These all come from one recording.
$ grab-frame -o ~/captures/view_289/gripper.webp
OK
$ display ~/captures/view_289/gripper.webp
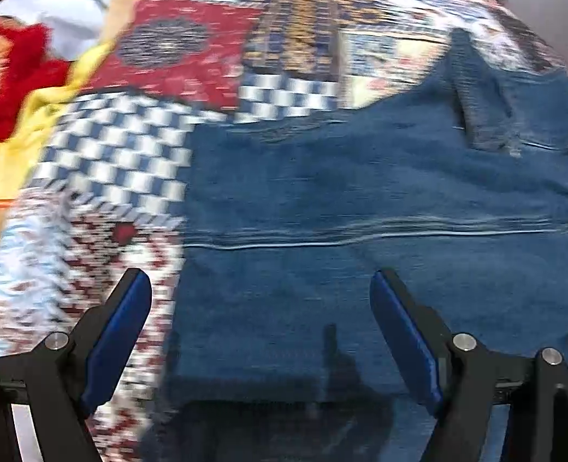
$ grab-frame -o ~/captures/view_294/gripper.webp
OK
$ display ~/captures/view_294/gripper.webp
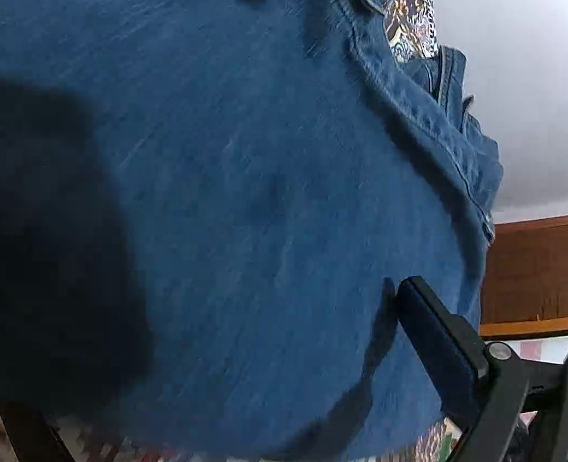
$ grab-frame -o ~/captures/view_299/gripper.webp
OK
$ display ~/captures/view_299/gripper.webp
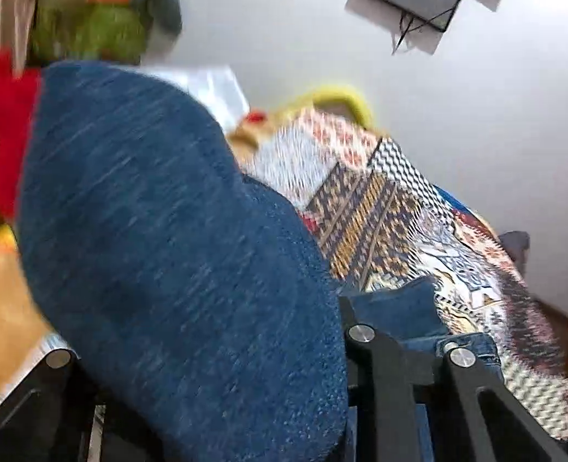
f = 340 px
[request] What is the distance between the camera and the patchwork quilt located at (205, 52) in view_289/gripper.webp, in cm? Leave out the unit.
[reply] 28.8
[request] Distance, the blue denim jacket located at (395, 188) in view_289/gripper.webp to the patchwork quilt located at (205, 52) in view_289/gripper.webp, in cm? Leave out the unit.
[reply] 22.2
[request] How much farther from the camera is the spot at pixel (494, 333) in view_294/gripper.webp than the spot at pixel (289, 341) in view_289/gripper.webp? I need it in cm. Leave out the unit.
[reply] 99.7
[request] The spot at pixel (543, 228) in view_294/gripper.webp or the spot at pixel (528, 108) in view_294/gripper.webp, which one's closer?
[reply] spot at pixel (528, 108) in view_294/gripper.webp
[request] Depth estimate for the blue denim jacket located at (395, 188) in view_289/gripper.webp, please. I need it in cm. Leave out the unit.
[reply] 22.0
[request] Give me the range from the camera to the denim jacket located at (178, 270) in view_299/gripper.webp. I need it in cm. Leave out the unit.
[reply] 5.7
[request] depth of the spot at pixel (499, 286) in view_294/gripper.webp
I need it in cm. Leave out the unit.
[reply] 184.8
